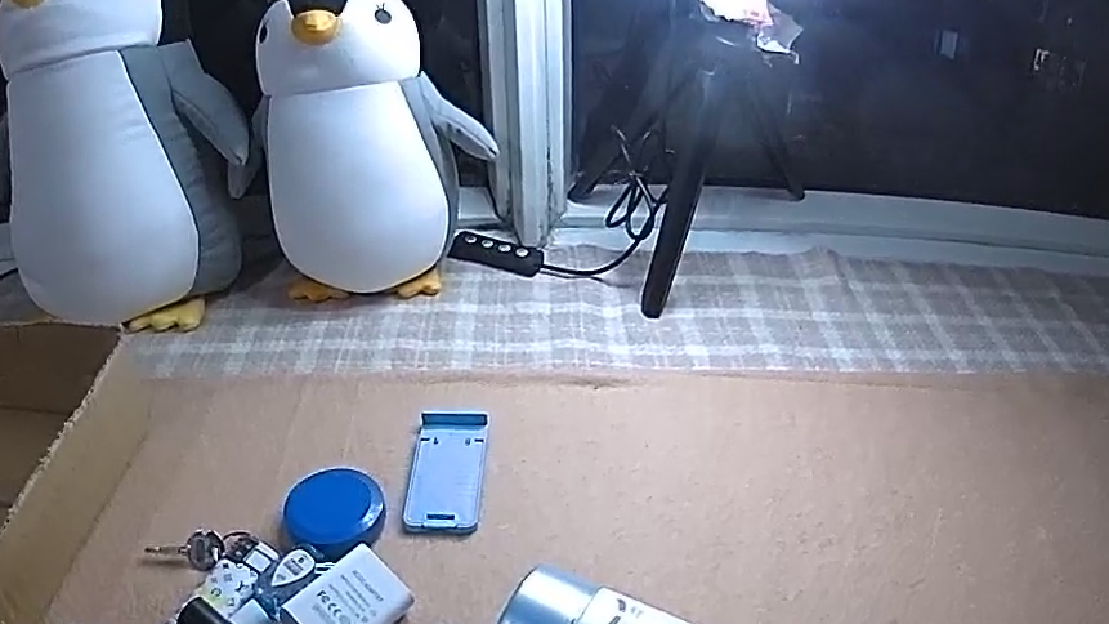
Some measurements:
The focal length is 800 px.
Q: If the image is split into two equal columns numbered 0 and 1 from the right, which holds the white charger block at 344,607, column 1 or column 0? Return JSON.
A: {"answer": "column 1"}
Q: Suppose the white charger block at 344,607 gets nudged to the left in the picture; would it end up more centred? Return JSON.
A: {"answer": "no"}
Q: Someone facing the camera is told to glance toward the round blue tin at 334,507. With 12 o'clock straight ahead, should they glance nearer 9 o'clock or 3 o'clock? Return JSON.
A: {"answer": "3 o'clock"}
